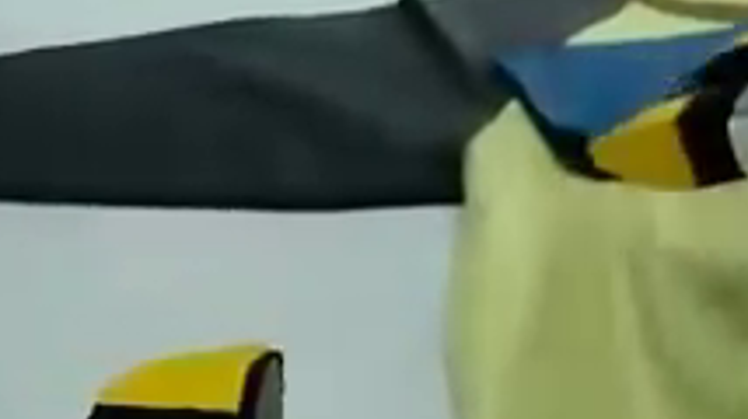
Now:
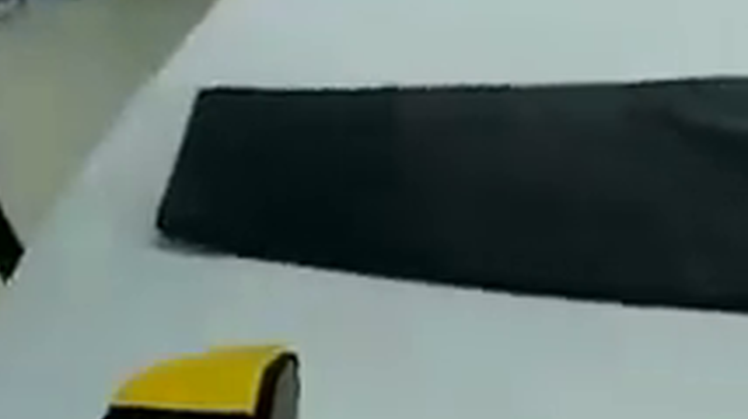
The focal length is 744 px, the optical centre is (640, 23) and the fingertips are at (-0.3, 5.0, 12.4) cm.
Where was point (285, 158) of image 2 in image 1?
out of view
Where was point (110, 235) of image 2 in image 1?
out of view
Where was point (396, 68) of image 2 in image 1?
[10, 38]
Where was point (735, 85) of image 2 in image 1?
[250, 24]
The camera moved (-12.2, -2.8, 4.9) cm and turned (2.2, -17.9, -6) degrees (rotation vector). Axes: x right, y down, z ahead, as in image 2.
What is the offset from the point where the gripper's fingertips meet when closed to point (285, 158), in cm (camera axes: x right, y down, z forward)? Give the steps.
Match in image 1: out of view, so can't triangulate
Depth by eye ≈ 24.4 cm
Right of the camera ≈ -12.8 cm
Down from the camera ≈ 4.9 cm
Offset = (right, down, depth) − fingertips = (-12.8, 4.9, 24.4) − (-0.3, 5.0, 12.4) = (-12.5, -0.1, 12.0) cm
Between the fingers? no
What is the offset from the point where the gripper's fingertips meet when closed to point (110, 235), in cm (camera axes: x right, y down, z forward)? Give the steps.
Match in image 1: out of view, so can't triangulate
Depth by eye ≈ 19.7 cm
Right of the camera ≈ -18.0 cm
Down from the camera ≈ 7.2 cm
Offset = (right, down, depth) − fingertips = (-18.0, 7.2, 19.7) − (-0.3, 5.0, 12.4) = (-17.7, 2.2, 7.3) cm
Between the fingers? no
